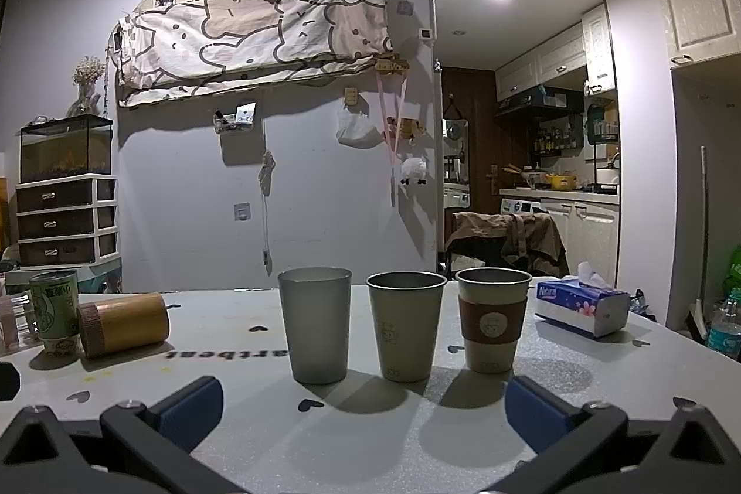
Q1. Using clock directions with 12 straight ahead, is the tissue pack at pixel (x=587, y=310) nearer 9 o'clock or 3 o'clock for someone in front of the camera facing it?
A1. 9 o'clock.

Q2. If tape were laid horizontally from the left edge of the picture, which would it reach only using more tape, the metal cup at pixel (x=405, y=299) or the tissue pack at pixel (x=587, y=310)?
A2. The tissue pack.

